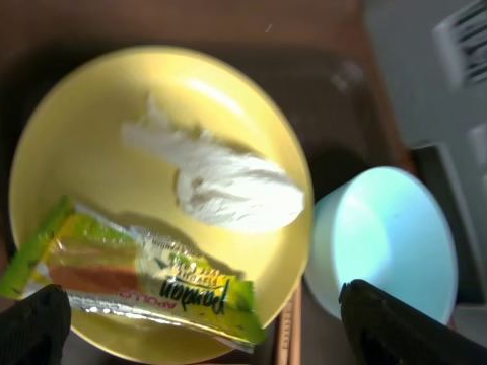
### Would it be correct to say the snack wrapper seen at (129, 273) sits farther from the lens than the small white cup seen at (380, 231)? Format: JSON
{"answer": "no"}

### Scanning sideways across the image, starting from which edge, right or left, would the small white cup seen at (380, 231) turn up sooner? Format: JSON
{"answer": "right"}

### If a laser dot intended for the snack wrapper seen at (129, 273) fell on the small white cup seen at (380, 231), would the dot be off to the left or right of where it should be? Format: JSON
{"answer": "right"}

### If a pan meant to centre the snack wrapper seen at (129, 273) went the right way but far too far, which edge of the view would the snack wrapper seen at (129, 273) drift toward, right or left? Format: JSON
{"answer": "right"}

